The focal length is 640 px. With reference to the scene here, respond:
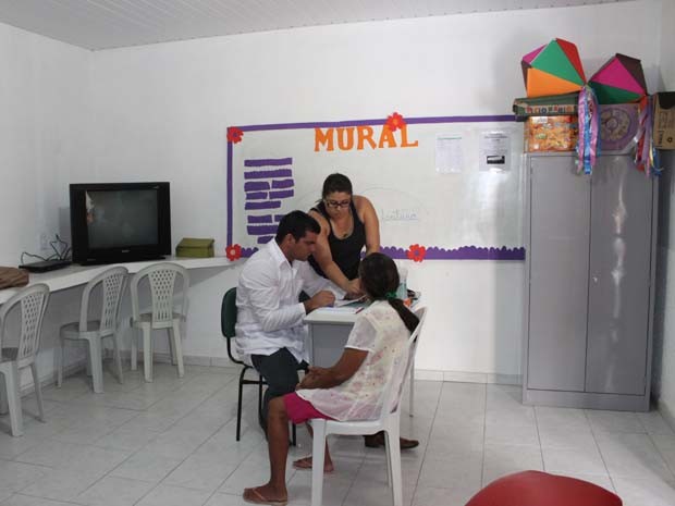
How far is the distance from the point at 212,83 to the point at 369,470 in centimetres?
322

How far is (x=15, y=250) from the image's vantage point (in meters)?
4.53

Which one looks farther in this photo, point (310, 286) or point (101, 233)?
point (101, 233)

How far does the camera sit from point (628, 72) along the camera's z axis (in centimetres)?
386

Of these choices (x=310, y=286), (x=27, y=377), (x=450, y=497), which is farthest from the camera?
(x=27, y=377)

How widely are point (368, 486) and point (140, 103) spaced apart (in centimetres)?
362

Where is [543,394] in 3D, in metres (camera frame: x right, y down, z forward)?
(1.33, 0.91, 4.14)

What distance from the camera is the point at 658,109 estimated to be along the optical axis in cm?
371

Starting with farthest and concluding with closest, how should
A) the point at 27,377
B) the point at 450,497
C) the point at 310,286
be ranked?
the point at 27,377
the point at 310,286
the point at 450,497

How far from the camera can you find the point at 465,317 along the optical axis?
4.66 meters

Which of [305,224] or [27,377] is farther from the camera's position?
[27,377]

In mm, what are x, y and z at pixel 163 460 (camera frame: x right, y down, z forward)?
(-917, 1098, 3396)

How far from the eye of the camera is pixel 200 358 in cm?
525

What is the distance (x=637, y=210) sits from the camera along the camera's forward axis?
154 inches

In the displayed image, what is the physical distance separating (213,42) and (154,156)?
103cm

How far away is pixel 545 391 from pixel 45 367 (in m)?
3.52

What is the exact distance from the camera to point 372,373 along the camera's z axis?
263 centimetres

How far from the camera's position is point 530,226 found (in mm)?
4074

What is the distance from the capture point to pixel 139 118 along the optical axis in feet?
17.2

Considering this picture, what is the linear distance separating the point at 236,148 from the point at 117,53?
1.31m

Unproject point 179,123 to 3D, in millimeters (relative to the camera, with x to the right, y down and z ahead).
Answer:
(-1267, -1036, 5145)

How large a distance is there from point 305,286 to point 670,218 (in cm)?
226

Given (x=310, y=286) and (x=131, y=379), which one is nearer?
(x=310, y=286)
